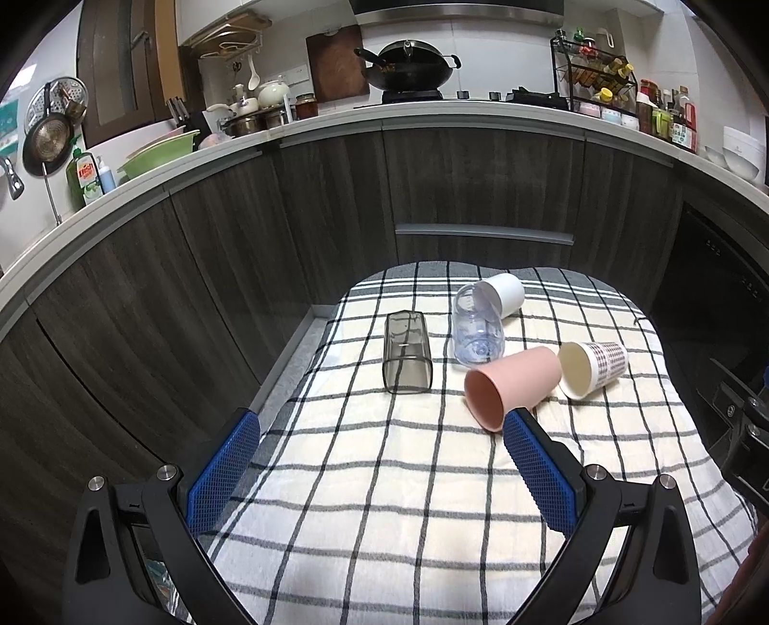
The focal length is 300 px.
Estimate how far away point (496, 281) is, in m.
0.404
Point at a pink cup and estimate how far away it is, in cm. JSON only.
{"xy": [512, 384], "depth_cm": 26.9}
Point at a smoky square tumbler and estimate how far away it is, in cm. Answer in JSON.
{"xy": [406, 353], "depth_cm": 32.1}
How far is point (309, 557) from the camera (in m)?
0.203
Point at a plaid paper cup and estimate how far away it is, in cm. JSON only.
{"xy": [593, 368], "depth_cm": 26.8}
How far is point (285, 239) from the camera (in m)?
0.964
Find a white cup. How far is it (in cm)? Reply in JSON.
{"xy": [502, 294], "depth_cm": 39.4}
